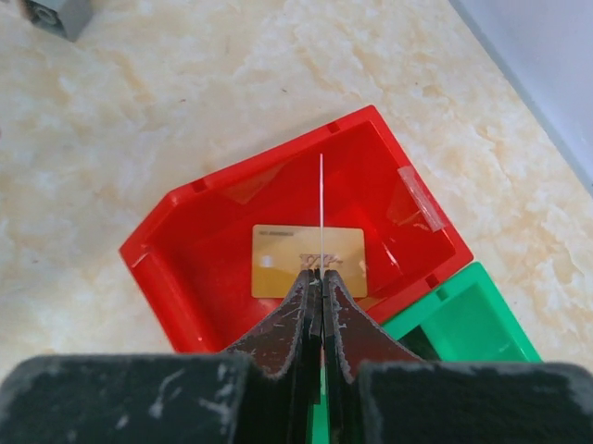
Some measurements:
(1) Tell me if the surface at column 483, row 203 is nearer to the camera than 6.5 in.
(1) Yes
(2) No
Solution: 2
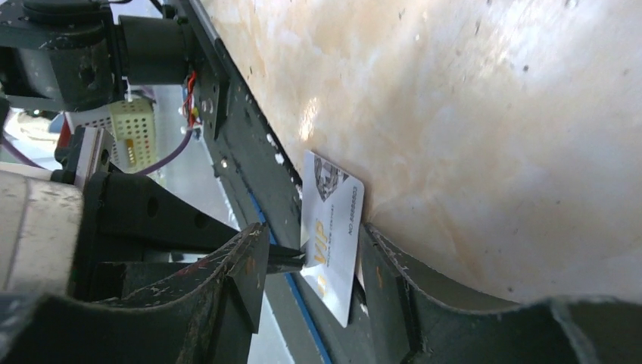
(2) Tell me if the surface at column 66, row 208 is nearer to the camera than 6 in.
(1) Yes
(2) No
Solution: 1
